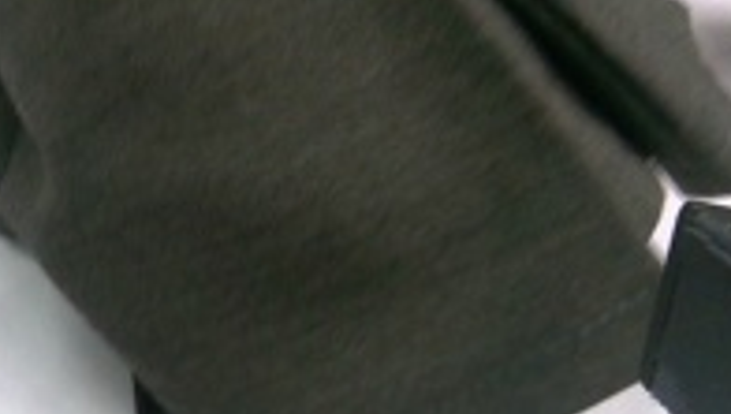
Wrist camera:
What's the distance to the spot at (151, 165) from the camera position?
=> I'd say 125mm.
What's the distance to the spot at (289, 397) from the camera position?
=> I'd say 135mm.
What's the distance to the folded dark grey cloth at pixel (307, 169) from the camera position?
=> I'd say 126mm.
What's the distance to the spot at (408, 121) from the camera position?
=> I'd say 128mm.
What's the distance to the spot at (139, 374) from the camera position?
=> I'd say 139mm.
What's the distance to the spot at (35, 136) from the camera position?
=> I'd say 129mm.
